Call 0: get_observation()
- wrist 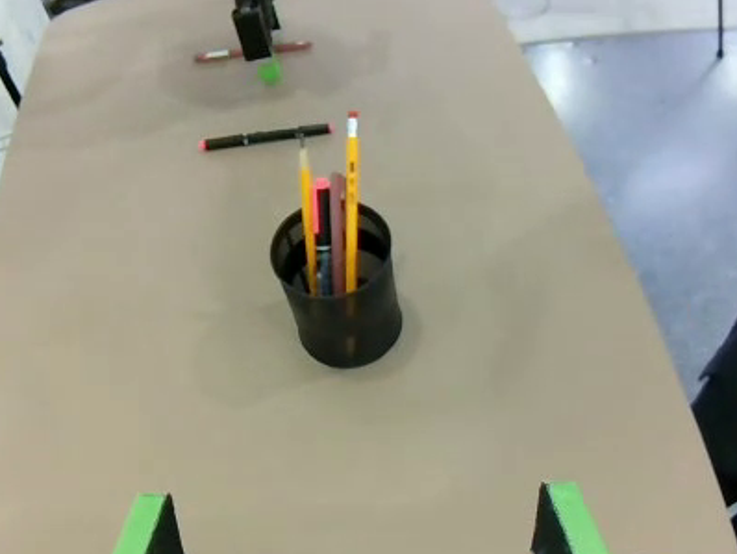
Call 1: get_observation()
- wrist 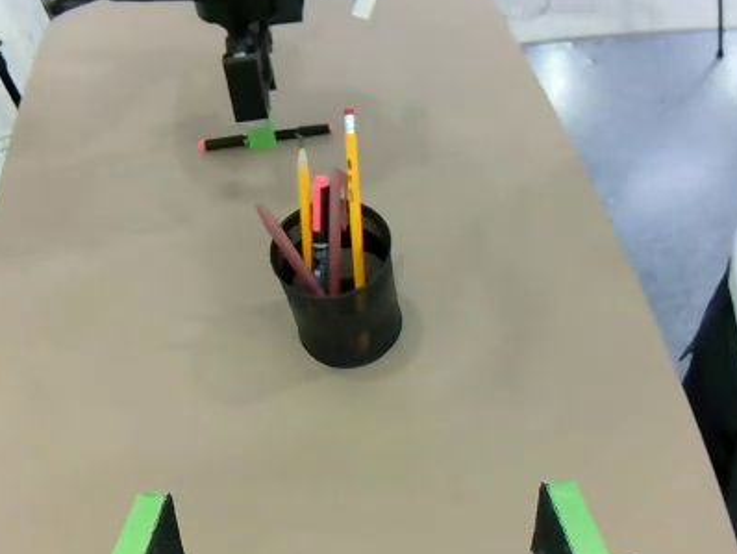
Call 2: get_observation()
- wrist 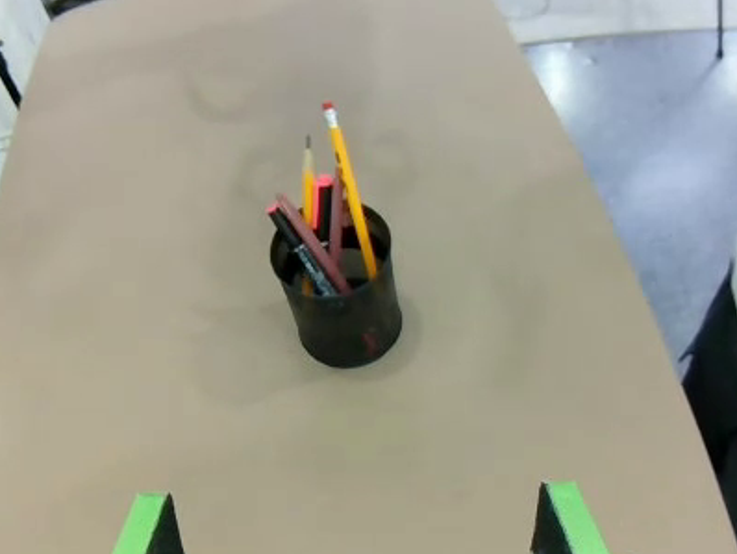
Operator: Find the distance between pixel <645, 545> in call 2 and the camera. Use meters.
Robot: 0.398
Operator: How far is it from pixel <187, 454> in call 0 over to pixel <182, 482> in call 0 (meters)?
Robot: 0.022
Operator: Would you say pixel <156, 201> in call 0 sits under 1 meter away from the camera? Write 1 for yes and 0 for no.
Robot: 1
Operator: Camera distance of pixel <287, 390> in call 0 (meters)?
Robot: 0.497
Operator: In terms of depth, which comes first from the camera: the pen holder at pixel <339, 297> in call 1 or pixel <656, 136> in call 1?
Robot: pen holder at pixel <339, 297> in call 1
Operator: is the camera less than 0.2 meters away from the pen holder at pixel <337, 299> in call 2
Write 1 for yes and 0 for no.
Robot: 0
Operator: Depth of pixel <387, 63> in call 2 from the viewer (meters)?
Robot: 0.706
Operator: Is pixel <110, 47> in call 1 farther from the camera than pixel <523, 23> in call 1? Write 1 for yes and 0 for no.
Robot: 0
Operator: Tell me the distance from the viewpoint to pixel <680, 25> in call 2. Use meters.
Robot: 2.199
